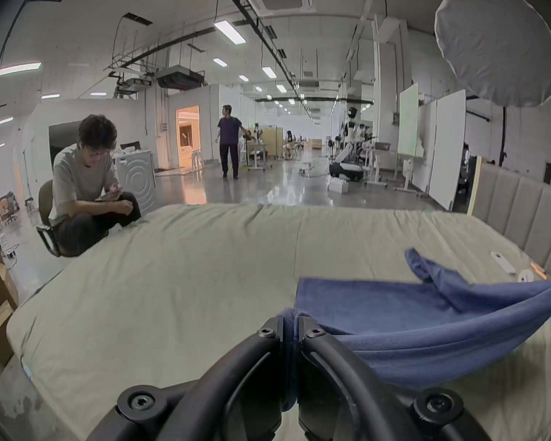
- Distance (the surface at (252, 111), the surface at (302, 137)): 213 centimeters.
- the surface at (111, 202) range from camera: 93 centimeters.
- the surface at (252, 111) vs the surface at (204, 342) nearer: The surface at (204, 342).
